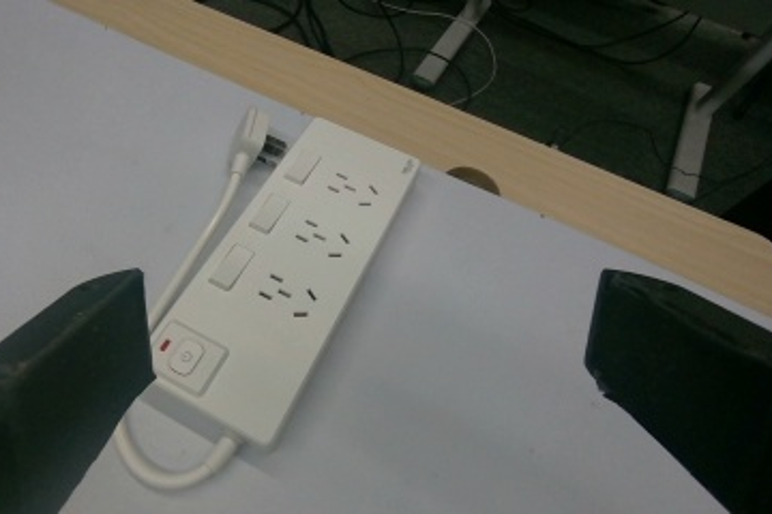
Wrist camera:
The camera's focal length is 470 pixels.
Operator: Would the centre of the photo get closer to the white power strip if the white power strip were nudged slightly leftward?
Robot: no
Operator: To slide the white power strip to the horizontal centre of the photo, which way should it move, right or left?
Robot: right
